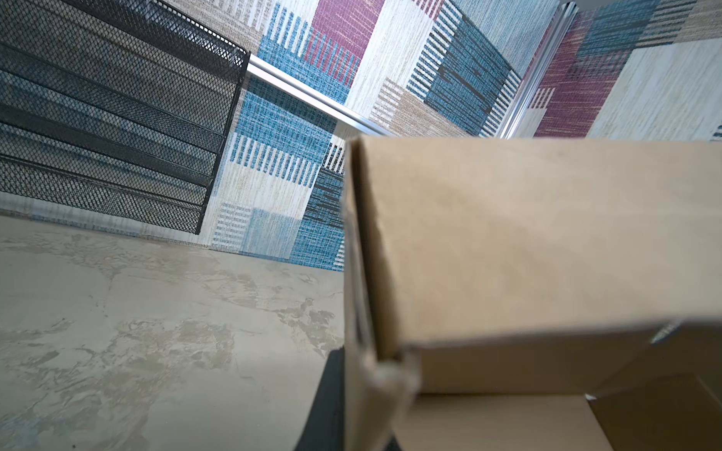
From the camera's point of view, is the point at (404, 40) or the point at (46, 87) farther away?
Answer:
point at (404, 40)
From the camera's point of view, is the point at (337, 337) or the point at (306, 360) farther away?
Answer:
point at (337, 337)
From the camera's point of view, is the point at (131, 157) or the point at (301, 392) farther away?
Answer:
point at (131, 157)
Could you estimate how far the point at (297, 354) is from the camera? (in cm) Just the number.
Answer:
40.6
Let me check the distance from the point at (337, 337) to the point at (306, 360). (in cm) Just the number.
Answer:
9.1
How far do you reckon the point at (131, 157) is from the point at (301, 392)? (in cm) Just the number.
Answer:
48.5
